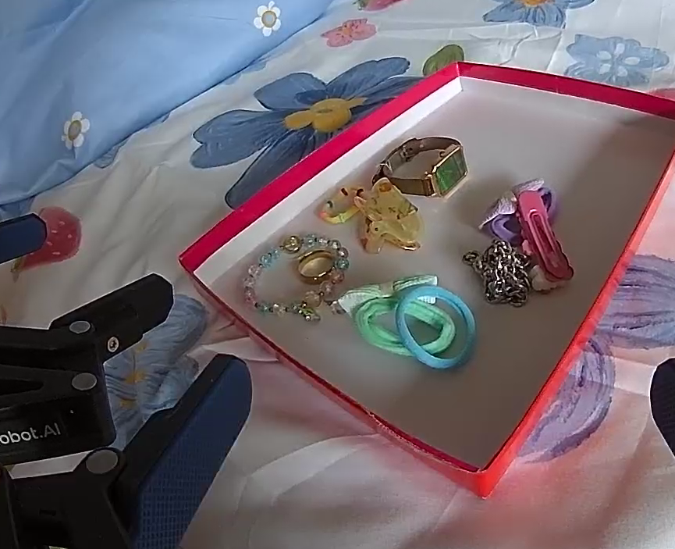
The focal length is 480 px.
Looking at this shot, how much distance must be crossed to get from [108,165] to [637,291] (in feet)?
1.735

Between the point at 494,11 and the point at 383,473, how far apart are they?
56.7cm

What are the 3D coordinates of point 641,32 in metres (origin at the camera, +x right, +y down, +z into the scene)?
(0.338, -0.276, 0.416)

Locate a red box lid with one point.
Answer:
(609, 265)

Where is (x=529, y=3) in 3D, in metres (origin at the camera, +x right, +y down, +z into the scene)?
(0.228, -0.338, 0.496)

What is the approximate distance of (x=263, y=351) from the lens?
0.245m

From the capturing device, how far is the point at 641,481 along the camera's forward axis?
0.138 metres

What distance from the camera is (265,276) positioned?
0.288 m

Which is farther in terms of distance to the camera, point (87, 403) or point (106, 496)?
point (87, 403)

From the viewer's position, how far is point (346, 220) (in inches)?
12.08

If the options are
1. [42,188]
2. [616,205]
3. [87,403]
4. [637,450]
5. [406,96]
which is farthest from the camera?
[42,188]

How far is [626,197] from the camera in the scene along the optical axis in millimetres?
246

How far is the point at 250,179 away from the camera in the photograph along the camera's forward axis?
1.372 feet

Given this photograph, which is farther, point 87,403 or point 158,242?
point 158,242

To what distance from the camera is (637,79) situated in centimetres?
37.2

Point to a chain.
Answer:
(505,272)

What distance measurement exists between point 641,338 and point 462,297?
0.296 ft

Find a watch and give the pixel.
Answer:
(429, 169)

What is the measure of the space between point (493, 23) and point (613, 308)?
17.83 inches

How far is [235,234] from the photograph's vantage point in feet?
0.995
